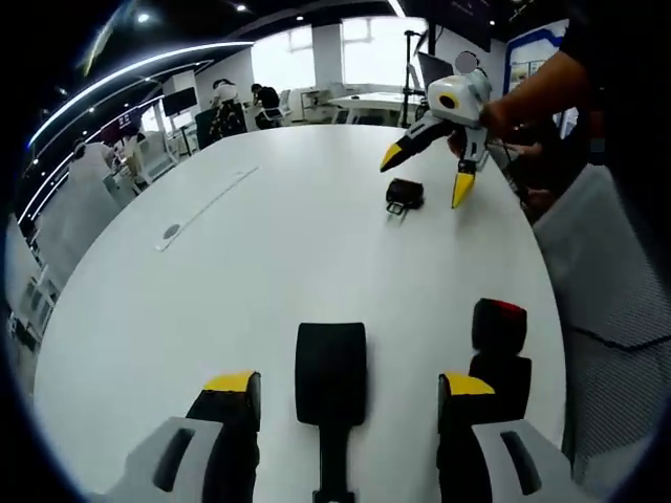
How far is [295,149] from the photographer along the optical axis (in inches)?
19.94

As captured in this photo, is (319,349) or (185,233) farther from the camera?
(185,233)

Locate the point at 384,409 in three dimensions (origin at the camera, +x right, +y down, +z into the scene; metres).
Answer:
(0.028, 0.103, 0.135)

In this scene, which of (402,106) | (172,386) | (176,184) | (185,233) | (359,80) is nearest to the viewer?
(172,386)

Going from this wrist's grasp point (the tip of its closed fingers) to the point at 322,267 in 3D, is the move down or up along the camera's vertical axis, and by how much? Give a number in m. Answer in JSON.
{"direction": "up", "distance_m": 0.058}

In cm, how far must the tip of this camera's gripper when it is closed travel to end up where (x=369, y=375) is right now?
4.8

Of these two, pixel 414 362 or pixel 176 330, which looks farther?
pixel 176 330

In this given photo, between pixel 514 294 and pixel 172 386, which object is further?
pixel 514 294

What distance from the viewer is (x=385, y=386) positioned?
0.148 m

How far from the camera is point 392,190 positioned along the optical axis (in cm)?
29.1

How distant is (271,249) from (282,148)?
423mm

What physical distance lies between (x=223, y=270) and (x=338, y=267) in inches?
5.33

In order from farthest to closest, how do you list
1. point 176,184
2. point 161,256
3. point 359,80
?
point 359,80, point 176,184, point 161,256

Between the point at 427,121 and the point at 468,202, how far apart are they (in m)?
0.144

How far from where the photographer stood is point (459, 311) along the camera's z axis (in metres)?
0.185

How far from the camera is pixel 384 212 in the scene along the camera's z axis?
0.291 metres

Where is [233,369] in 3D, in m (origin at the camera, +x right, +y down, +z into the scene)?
(-0.095, 0.087, 0.157)

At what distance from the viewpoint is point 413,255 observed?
0.236 metres

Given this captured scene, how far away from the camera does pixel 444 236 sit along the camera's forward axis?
255mm

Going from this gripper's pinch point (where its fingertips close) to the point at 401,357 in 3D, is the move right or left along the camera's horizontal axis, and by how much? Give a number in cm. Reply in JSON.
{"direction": "right", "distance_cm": 4.1}

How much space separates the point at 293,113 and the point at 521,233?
5120 millimetres

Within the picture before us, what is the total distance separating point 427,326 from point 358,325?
0.069 m

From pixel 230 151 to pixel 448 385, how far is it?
2.649ft

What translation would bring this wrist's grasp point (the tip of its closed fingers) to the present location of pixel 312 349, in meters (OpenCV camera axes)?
(-0.025, -0.004, 0.024)

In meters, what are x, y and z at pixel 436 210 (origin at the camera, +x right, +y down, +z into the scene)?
(0.131, -0.082, 0.292)

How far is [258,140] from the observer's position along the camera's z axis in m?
0.633

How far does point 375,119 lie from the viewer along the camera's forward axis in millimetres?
2058
